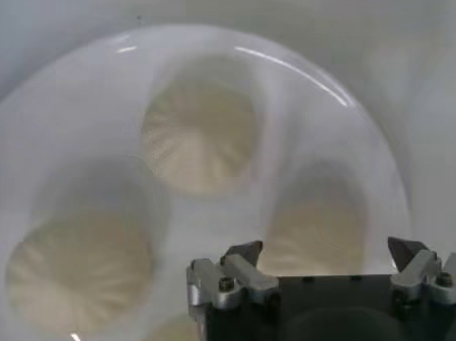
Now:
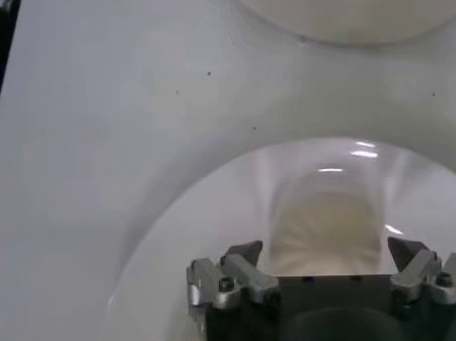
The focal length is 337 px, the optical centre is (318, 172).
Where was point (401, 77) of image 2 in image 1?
out of view
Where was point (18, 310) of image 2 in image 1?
out of view
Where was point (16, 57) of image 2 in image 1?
out of view
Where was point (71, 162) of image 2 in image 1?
out of view
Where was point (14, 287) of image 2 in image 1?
out of view
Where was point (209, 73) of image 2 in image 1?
out of view
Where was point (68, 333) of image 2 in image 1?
out of view
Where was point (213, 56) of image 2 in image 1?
out of view
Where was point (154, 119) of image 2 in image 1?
out of view
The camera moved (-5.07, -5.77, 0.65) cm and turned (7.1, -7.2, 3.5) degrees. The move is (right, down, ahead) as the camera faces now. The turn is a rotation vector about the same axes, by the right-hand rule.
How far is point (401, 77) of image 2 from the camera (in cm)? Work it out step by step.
Same point in image 1: out of view, so can't triangulate
Depth by eye ≈ 28.0 cm
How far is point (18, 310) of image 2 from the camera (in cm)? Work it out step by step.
Same point in image 1: out of view, so can't triangulate
Depth by eye ≈ 23.6 cm
